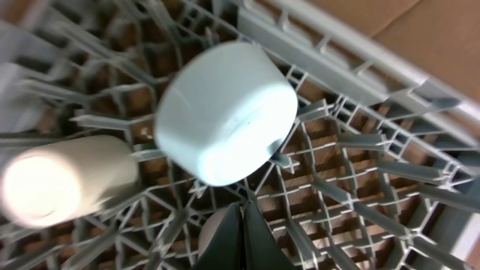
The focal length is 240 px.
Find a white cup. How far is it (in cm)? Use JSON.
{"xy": [227, 111], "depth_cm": 15.6}
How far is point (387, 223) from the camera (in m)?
0.214
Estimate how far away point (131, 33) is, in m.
0.273
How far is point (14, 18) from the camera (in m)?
0.210
